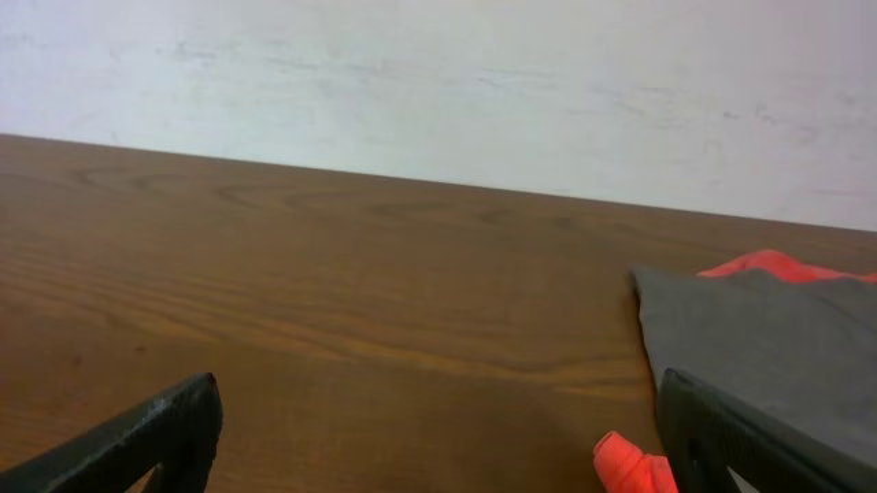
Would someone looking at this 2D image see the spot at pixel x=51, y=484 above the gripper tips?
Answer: No
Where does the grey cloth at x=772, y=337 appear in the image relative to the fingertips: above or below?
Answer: Above
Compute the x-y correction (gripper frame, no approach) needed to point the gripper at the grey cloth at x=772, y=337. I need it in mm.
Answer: Right: 278 mm and down: 151 mm
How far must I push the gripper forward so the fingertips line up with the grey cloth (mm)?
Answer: 231 mm
